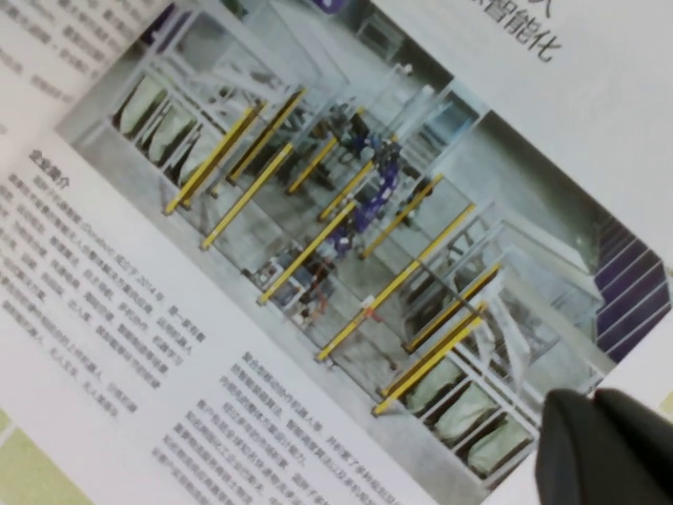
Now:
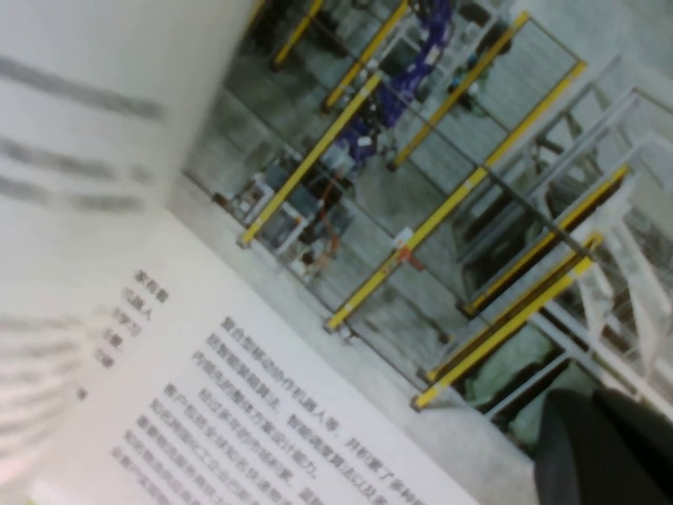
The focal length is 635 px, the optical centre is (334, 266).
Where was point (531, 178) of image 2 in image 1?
[445, 268]
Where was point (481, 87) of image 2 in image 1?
[415, 214]
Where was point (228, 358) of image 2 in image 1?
[246, 380]
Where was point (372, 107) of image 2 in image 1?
[349, 221]
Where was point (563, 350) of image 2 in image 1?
[466, 375]
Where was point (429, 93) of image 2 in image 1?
[384, 214]
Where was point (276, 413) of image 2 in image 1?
[278, 419]
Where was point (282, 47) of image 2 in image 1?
[294, 182]
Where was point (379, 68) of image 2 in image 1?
[354, 198]
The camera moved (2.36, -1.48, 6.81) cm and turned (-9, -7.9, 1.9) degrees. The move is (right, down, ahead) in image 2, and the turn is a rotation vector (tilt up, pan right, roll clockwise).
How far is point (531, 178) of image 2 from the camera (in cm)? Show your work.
Same point in image 1: (445, 268)
Lens distortion: small
With the camera's turn undone = (445, 268) rotated by (9, 7.9, -1.9) degrees = (539, 160)
Disparity in y = 160 − 178 = -18 px
Pixels from centre = 160 − 266 = -106 px
Depth = (focal length × move down − pixels from centre × move ahead) ÷ disparity = (635 × (-1.48) − (-106) × 6.81) ÷ (-18) = (-939.8 − (-721.86)) ÷ (-18) = -217.94 ÷ (-18) = 12.1 cm
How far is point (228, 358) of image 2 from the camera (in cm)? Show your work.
Same point in image 1: (246, 380)
Lens distortion: small
With the camera's turn undone = (246, 380) rotated by (9, 7.9, -1.9) degrees = (337, 280)
Disparity in x = 337 − 228 = 109 px
Pixels from centre = 337 − 334 = 3 px
Depth = (focal length × move right − pixels from centre × move ahead) ÷ disparity = (635 × 2.36 − 3 × 6.81) ÷ 109 = (1498.6 − 20.43) ÷ 109 = 1478.17 ÷ 109 = 13.6 cm
